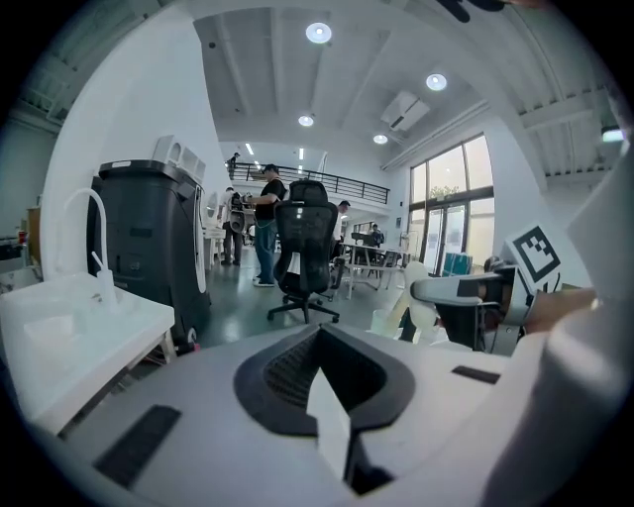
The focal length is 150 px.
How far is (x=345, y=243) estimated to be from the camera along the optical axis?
2.116 m

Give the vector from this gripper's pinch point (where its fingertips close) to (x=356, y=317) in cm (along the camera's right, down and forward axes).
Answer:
(38.3, 60.7, 130.9)

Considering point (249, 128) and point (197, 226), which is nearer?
point (197, 226)

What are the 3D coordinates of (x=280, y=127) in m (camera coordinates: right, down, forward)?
(-1.371, -4.699, 4.531)

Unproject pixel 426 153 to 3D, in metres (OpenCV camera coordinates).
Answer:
(3.950, -3.587, 4.114)

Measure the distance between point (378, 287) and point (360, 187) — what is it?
4.695 metres

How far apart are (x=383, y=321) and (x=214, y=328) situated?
112.8 centimetres

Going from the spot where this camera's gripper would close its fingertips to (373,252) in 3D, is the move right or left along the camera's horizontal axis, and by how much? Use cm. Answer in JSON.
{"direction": "right", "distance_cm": 92.8}

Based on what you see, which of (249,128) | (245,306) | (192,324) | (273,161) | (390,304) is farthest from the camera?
(273,161)

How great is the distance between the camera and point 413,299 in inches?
6.29

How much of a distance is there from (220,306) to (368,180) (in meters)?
6.448

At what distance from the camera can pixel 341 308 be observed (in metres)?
1.586

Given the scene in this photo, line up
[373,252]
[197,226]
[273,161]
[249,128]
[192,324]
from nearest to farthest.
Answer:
[192,324]
[197,226]
[373,252]
[249,128]
[273,161]

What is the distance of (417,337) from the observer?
0.394m

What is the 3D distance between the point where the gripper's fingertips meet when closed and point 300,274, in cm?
93.0

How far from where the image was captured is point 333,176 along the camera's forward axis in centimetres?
548.8

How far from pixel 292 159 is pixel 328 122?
6.736 ft

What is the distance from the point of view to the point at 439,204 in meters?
3.943

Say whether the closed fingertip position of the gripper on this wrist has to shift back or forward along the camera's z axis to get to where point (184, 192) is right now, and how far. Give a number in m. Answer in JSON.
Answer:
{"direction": "forward", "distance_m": 0.472}

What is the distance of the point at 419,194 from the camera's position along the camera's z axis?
480.2 cm

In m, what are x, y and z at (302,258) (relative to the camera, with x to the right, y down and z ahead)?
(-0.105, 0.045, 1.039)

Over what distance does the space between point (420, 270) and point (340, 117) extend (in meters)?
6.720

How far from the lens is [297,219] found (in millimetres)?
1003

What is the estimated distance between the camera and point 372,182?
225.32 inches

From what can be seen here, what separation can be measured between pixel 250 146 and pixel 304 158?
229.1 centimetres

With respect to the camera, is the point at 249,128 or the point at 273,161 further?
the point at 273,161

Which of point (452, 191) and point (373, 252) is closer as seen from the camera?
point (373, 252)
